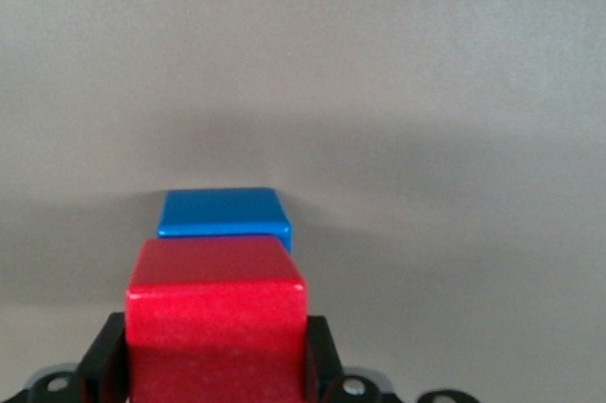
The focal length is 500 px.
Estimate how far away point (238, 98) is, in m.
0.22
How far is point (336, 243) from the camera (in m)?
0.24
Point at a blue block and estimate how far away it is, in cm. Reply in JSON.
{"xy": [193, 211], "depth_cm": 19.7}
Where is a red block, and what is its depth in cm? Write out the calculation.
Position in the image: (216, 304)
Edge pixels: (128, 346), (304, 337)
Apparent size = √((304 − 128)² + (346 − 337)²) = 176 px
True size ≈ 4.9 cm
Distance = focal length × true size ÷ apparent size = 500 × 4.9 ÷ 176 = 13.9 cm
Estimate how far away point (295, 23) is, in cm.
21.2
